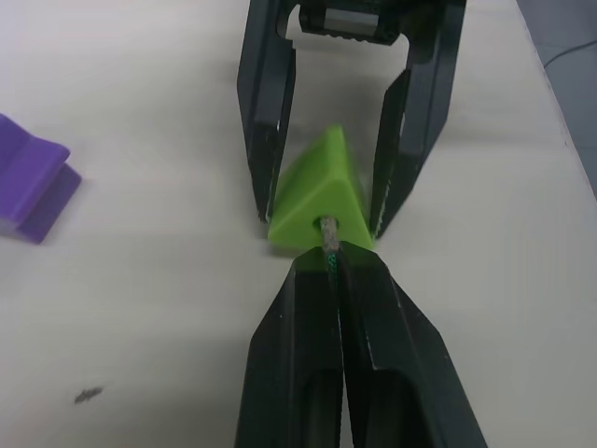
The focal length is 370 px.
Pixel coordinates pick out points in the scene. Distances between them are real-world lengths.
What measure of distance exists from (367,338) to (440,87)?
0.07m

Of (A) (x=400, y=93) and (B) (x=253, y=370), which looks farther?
(A) (x=400, y=93)

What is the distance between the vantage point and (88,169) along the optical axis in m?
0.14

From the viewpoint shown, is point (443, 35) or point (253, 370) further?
point (443, 35)

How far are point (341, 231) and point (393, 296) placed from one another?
38mm

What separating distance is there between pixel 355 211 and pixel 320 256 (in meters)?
0.02

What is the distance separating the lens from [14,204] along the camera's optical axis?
0.10 meters

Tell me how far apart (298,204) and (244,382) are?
0.05 m

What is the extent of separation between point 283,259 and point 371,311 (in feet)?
0.17

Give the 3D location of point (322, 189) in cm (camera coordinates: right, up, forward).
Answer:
(0.6, 0.9, 9.9)

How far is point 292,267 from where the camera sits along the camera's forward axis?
81 mm

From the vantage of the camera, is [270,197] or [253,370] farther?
[270,197]

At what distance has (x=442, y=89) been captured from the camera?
10.1cm

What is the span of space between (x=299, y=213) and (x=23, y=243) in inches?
3.76

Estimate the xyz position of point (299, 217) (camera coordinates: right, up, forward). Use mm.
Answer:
(0, 2, 103)

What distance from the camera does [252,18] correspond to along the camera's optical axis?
0.11m

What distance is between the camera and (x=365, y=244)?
0.353ft

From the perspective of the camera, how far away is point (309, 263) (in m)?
0.08

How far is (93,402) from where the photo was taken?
9.5cm

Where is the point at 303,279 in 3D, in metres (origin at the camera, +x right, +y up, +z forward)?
(0.001, -0.012, 0.074)

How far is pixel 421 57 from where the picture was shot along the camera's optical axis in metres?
0.11
